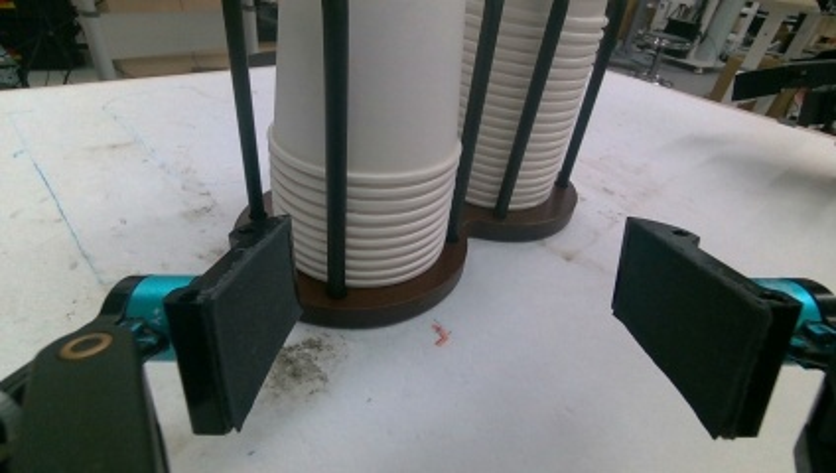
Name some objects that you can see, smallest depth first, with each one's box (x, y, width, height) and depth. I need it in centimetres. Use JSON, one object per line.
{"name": "white paper cup stack", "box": [268, 0, 197, 288], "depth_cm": 12.9}
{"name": "black cup holder rack", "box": [223, 0, 404, 327], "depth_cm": 16.2}
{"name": "white paper cup stack", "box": [459, 0, 148, 211], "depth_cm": 18.2}
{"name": "stool", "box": [635, 32, 57, 55], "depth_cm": 327.3}

